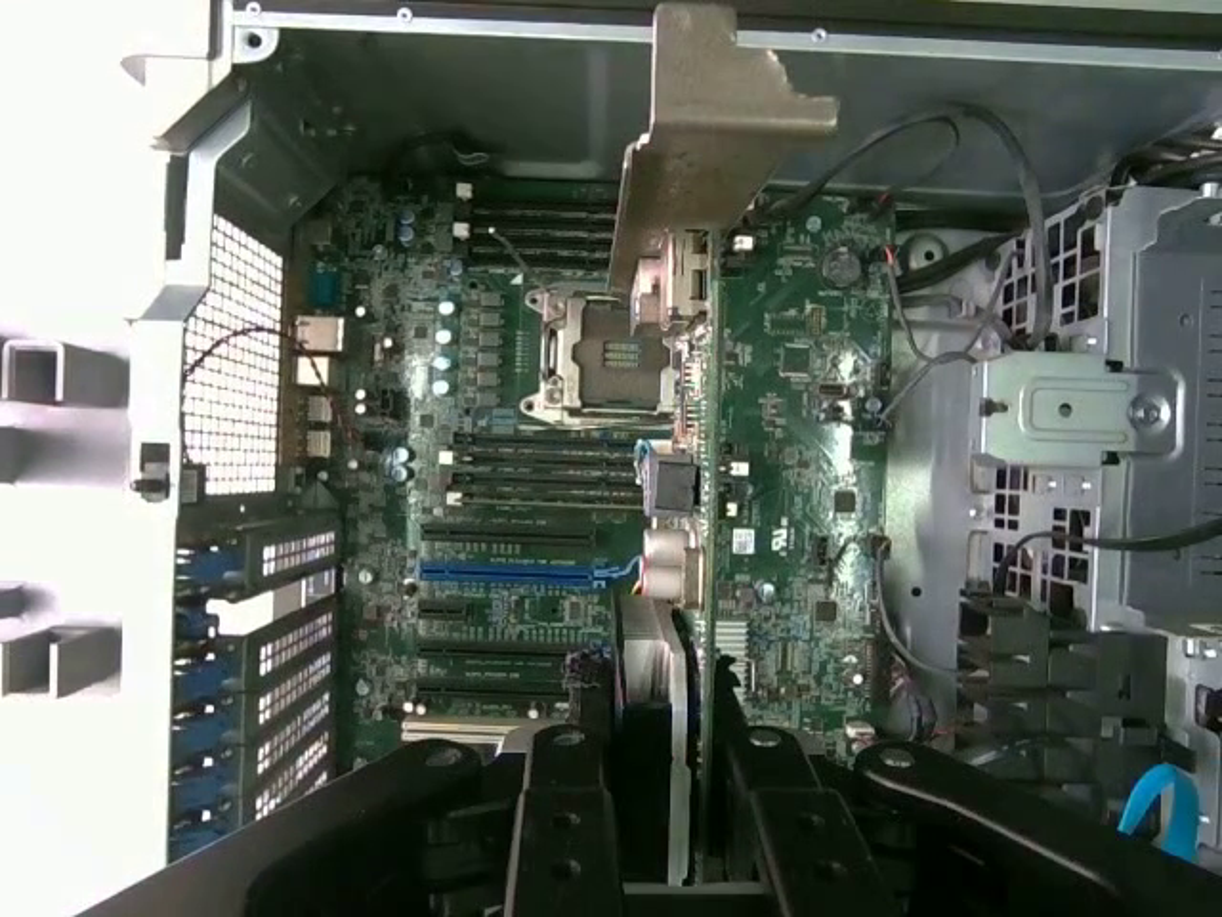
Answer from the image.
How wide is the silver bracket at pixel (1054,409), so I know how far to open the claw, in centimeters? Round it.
5 cm.
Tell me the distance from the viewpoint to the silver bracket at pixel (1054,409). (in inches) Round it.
13 in.
